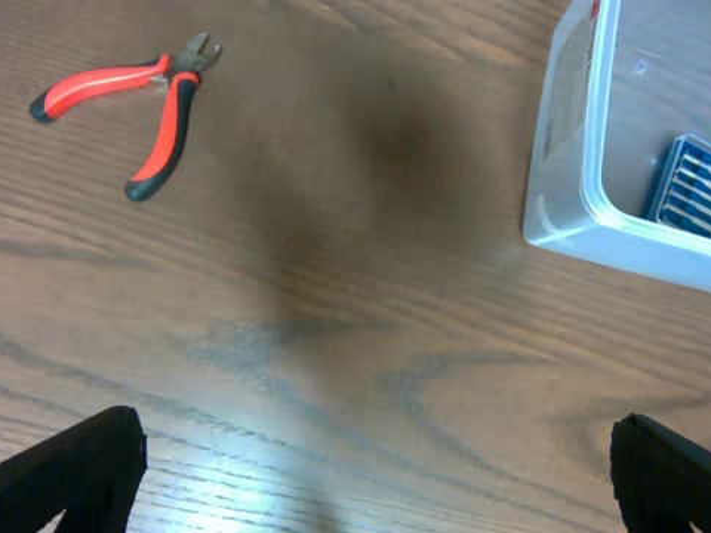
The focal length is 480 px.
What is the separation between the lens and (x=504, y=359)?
0.285m

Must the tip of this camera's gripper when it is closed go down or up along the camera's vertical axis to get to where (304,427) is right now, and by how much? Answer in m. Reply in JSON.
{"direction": "down", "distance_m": 0.055}

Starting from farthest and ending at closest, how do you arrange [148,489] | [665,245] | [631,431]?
[148,489]
[665,245]
[631,431]

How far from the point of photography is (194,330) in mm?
272

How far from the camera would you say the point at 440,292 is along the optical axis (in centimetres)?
28.8

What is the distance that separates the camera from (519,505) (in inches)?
10.69

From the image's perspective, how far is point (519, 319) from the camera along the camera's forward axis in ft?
0.951

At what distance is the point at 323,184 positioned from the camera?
293mm

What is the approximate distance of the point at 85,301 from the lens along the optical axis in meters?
0.269

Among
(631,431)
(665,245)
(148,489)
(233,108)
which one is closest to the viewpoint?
(631,431)

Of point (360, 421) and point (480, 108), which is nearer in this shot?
point (360, 421)

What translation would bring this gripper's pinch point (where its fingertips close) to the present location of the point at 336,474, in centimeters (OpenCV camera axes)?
(-1.4, 8.1, 17.0)

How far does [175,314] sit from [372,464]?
138 mm

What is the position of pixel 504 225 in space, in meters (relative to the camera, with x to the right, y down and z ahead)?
(0.094, -0.026, 0.299)

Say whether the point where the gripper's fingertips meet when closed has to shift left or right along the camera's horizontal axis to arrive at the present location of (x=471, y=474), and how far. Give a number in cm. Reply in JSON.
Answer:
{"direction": "right", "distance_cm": 6.3}

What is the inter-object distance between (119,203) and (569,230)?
0.247 m

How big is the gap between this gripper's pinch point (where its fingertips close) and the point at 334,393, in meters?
0.182

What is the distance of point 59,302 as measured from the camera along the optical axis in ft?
0.879

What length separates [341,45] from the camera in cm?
30.9

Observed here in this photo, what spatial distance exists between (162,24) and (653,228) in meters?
0.301

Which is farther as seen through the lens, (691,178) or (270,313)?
(691,178)

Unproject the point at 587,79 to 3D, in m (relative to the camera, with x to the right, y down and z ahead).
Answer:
(0.111, -0.090, 0.223)

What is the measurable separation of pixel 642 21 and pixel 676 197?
13.5 cm

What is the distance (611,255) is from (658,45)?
0.178 meters

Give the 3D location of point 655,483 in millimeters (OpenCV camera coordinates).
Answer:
(51, 37, 78)

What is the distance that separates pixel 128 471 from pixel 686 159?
36.0 cm

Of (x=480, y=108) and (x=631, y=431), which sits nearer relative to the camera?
(x=631, y=431)
